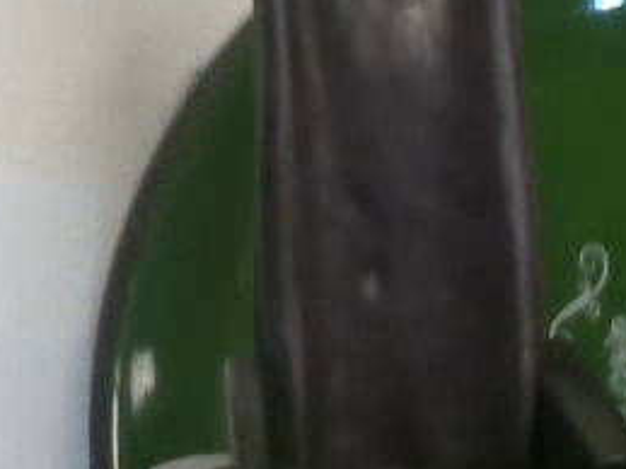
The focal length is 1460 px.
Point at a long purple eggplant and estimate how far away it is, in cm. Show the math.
Location: (397, 291)
Edge pixels: (261, 135), (524, 120)
Apparent size = sqrt((524 - 261)^2 + (135 - 120)^2) = 263 px
Real size ≈ 3.0 cm
Depth = focal length * real size / apparent size = 1460 * 3.0 / 263 = 16.7 cm
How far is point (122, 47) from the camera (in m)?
0.32
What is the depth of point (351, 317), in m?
0.16
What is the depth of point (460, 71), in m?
0.17
